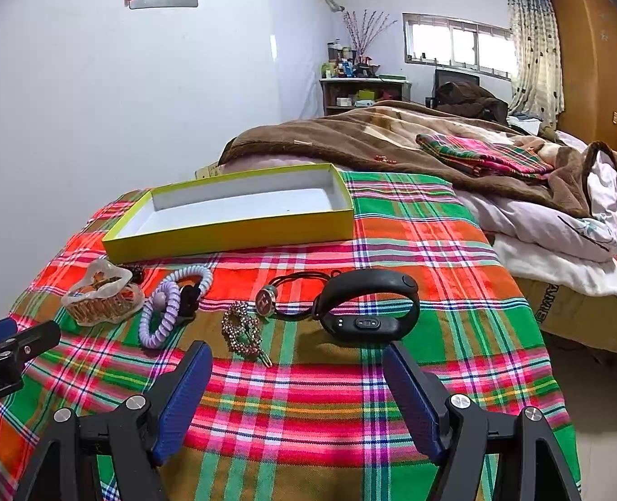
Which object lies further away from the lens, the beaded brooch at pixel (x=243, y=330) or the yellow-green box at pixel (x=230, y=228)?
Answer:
yellow-green box
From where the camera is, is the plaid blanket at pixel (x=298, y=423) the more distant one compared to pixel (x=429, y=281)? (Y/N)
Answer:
N
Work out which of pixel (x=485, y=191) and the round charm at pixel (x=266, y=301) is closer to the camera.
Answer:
round charm at pixel (x=266, y=301)
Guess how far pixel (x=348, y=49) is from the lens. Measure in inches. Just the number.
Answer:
84.4
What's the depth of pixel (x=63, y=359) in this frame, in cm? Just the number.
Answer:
15.5
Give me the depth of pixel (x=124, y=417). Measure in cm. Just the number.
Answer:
5.5
